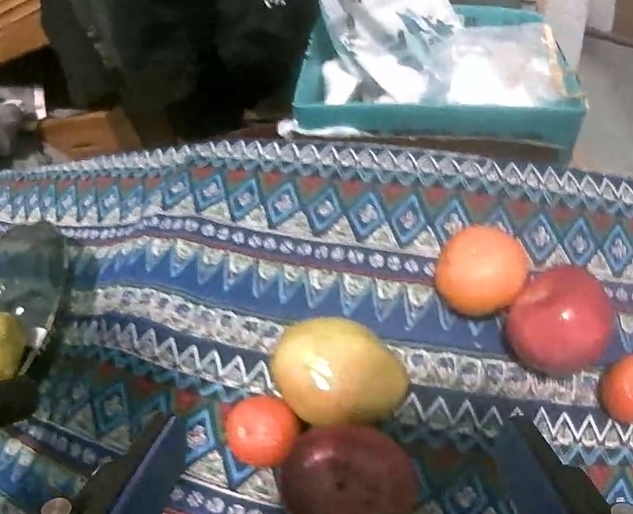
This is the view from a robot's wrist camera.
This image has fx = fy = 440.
Prompt: please estimate depth for the dark red fruit seen at (x=349, y=483)
In inches, please. Round it. Use a full sentence.
Response: The z-distance from the camera to the dark red fruit seen at (x=349, y=483) is 8 inches.

Prompt: Tell me the distance between the teal crate seen at (x=431, y=113) and the red apple seen at (x=559, y=319). In inches, please. Round it. Use a full sentence.
Response: Between the teal crate seen at (x=431, y=113) and the red apple seen at (x=559, y=319), the distance is 12 inches.

Prompt: Let me know the depth of the red apple seen at (x=559, y=319). In inches, please. Round it. Use a full sentence.
Response: The z-distance from the camera to the red apple seen at (x=559, y=319) is 9 inches.

